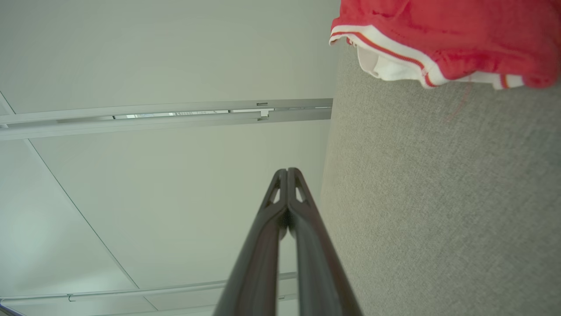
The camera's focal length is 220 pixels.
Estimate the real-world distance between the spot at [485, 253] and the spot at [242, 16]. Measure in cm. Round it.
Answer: 59 cm.
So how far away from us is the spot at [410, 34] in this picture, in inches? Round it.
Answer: 5 in.
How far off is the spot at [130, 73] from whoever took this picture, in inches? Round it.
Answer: 22 in.
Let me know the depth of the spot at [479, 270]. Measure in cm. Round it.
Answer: 13 cm.
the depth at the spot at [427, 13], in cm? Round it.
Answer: 11 cm.
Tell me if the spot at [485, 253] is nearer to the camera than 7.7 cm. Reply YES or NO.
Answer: NO.
